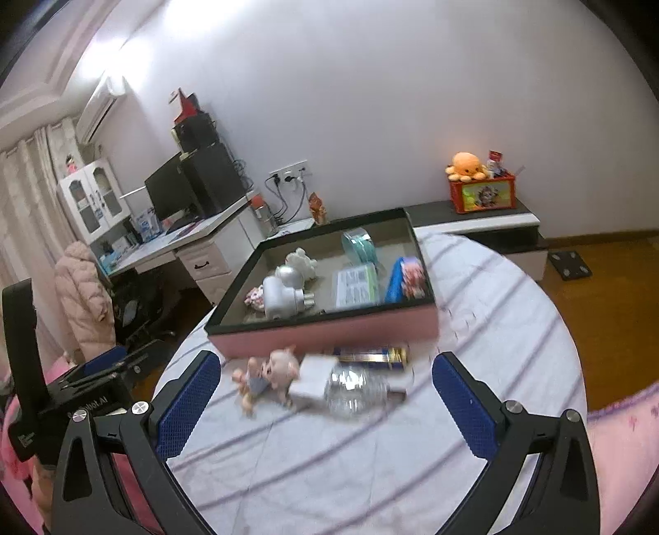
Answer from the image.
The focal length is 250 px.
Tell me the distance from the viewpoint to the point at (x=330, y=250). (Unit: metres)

0.468 metres from the camera.

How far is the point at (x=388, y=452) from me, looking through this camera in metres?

Approximately 0.169 metres.

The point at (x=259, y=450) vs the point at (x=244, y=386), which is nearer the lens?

The point at (x=259, y=450) is nearer.

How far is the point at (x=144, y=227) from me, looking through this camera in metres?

Estimated at 1.887 metres.

